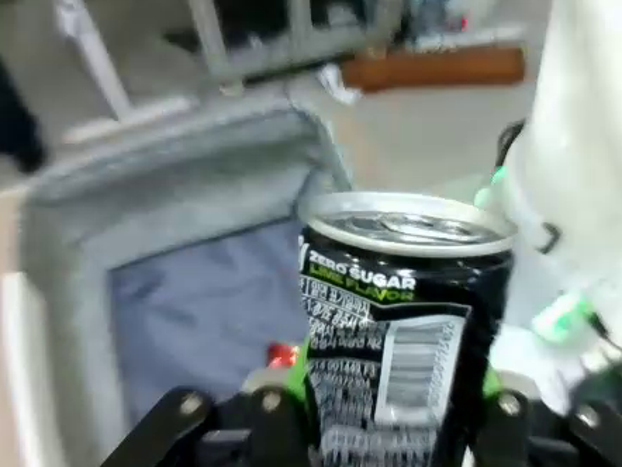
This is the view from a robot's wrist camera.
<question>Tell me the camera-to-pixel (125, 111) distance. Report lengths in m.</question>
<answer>1.52 metres</answer>
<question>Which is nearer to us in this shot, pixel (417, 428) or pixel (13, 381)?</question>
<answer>pixel (417, 428)</answer>
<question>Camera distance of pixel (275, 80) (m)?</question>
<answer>1.60 metres</answer>
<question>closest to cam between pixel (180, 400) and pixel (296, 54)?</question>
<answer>pixel (180, 400)</answer>
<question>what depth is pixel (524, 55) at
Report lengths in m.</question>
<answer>1.63 metres</answer>
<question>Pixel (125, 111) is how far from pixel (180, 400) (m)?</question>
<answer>1.57 metres</answer>
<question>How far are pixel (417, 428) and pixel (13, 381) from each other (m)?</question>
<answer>0.25 metres</answer>
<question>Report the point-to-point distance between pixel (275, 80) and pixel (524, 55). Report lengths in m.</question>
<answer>0.88 metres</answer>
